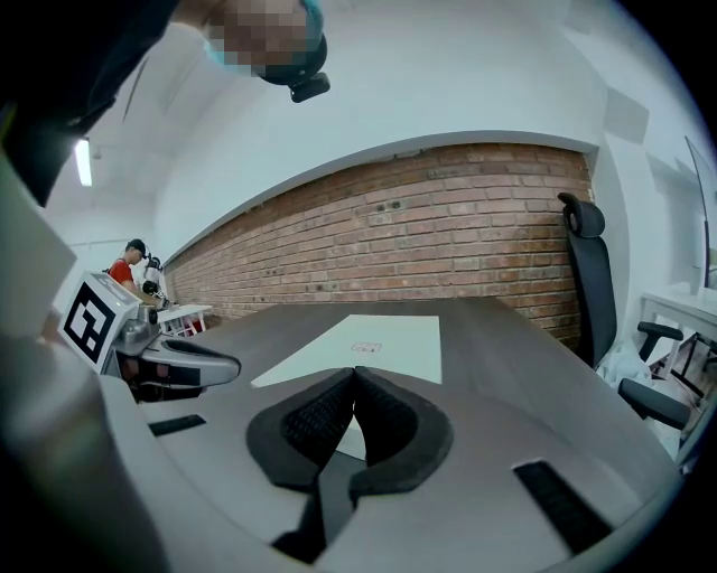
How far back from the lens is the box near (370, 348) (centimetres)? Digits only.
27.1
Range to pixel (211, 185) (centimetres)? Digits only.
102.3
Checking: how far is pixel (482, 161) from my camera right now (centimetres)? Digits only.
54.4
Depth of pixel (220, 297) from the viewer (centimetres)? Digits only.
136.0
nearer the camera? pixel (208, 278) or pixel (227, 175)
pixel (227, 175)
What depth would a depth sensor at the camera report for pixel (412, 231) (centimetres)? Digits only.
70.6
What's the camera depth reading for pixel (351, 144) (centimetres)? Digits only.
60.9
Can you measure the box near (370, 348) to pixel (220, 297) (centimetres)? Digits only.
173.1
